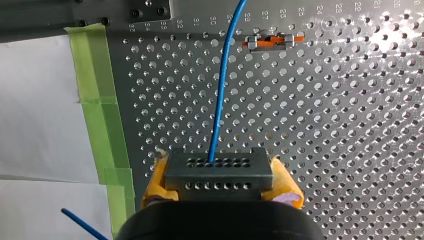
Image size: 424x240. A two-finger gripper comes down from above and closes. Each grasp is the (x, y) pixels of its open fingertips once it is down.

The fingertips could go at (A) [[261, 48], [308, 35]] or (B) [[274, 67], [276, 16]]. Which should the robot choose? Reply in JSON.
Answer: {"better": "B", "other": "finger_hits_object"}

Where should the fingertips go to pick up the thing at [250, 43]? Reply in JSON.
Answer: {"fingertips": [[269, 64], [270, 20]]}

